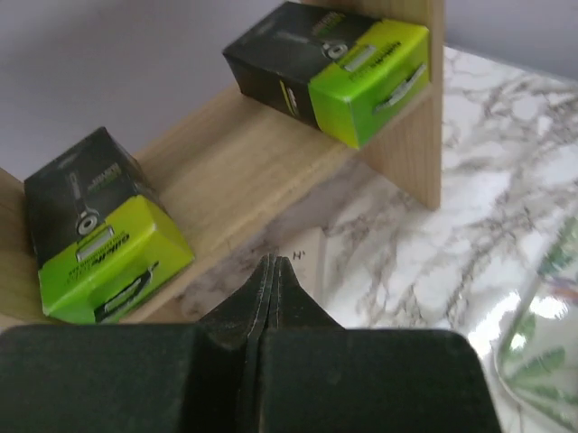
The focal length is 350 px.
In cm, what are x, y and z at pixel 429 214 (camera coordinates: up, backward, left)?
(0.9, -49.1, -19.2)

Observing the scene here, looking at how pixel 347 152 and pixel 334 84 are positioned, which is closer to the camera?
pixel 334 84

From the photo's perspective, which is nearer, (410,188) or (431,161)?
(431,161)

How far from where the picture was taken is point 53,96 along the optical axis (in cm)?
42.5

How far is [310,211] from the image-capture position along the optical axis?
22.02 inches

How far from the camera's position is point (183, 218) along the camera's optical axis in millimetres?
326

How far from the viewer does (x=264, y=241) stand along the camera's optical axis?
55.6 centimetres

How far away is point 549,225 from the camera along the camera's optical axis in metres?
0.43

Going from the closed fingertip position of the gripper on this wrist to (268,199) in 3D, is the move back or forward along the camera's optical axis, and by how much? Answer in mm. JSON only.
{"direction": "forward", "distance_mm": 156}

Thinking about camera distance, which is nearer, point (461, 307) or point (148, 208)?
point (148, 208)

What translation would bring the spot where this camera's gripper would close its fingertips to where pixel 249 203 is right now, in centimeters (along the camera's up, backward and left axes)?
(3.4, -16.1, 3.0)

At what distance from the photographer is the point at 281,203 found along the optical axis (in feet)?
1.01

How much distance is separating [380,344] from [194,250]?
0.28 metres

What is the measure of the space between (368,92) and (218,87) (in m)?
0.32

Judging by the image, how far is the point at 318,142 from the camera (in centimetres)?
32.5

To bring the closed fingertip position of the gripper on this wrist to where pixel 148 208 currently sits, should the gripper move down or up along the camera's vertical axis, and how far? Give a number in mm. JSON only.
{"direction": "up", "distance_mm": 28}

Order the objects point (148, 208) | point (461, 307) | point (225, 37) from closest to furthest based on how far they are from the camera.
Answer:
point (148, 208), point (461, 307), point (225, 37)

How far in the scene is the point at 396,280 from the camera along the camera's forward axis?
1.488 ft

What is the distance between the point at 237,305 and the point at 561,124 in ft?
1.95

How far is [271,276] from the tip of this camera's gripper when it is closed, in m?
0.03

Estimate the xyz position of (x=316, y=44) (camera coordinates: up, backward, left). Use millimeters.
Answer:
(160, -319, -23)

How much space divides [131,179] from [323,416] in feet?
1.00

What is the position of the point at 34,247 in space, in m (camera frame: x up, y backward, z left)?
(-0.022, -0.287, 0.211)

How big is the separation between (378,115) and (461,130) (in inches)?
12.69

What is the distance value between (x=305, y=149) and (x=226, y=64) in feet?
0.91

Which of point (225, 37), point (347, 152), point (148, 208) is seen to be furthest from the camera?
point (225, 37)

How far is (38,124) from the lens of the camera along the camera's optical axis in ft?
1.41
